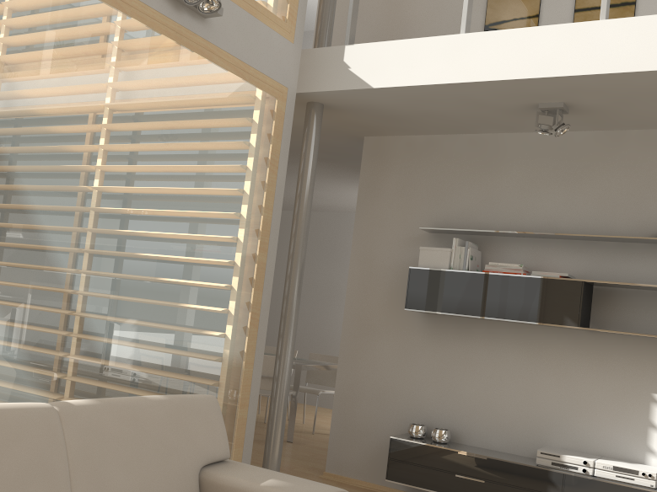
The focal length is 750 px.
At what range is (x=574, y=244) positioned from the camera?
5068mm

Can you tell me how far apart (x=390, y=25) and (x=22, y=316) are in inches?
154

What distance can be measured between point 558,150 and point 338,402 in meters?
2.48

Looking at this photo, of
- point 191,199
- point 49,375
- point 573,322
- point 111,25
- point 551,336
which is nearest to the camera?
point 49,375

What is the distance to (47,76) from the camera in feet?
10.9

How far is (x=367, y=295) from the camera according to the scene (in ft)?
19.0

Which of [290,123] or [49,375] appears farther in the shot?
[290,123]

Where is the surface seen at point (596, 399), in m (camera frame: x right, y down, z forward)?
(1.74, 1.00, 4.86)

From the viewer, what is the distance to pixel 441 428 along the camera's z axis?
17.3 feet

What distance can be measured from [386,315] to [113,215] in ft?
8.49

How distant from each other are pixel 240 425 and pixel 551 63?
284 centimetres

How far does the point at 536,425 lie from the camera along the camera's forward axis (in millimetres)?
5019

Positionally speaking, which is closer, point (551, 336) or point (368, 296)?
point (551, 336)

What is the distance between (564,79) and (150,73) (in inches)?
88.7

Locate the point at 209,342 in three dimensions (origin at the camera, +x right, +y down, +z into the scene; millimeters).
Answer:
(-702, 570, 4388)

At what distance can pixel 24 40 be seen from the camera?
127 inches

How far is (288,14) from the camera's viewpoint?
4909 millimetres

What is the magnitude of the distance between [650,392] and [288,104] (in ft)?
9.70

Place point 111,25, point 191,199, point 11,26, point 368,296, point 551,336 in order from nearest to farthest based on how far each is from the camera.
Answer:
point 11,26 < point 111,25 < point 191,199 < point 551,336 < point 368,296

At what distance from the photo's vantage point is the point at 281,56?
16.0 feet

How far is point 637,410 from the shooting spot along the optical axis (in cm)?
473

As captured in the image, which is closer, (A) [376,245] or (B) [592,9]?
(B) [592,9]

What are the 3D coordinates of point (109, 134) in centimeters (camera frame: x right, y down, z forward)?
(-107, -54, 365)
